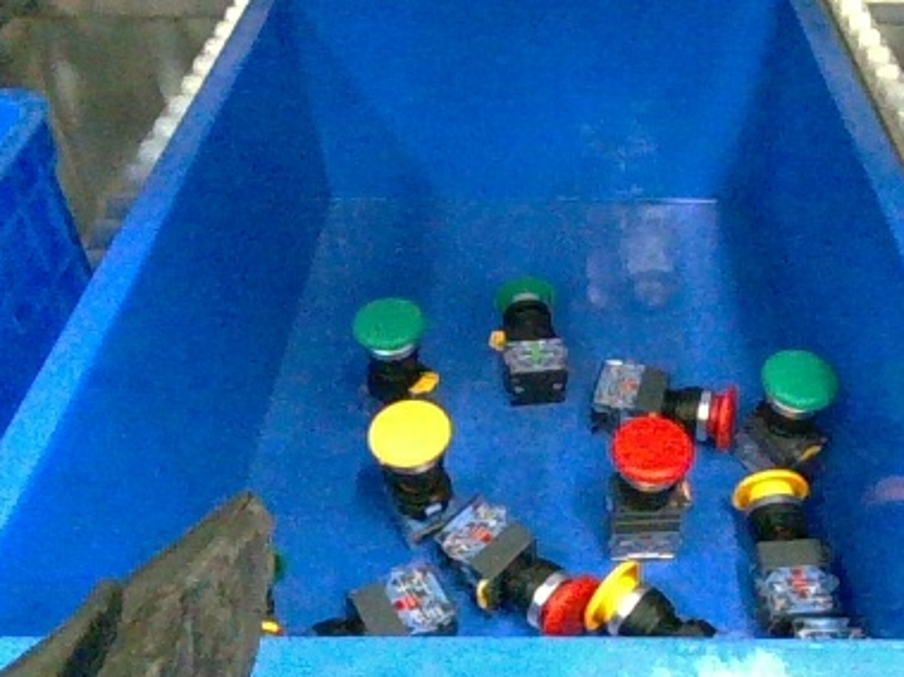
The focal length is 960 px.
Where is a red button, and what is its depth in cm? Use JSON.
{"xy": [652, 449], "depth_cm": 45.5}
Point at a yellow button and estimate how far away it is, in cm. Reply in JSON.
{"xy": [413, 430], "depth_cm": 46.3}
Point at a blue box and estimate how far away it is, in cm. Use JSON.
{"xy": [664, 148], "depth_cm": 72.3}
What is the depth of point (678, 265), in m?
0.680
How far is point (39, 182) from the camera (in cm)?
47.9
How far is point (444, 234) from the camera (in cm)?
70.8
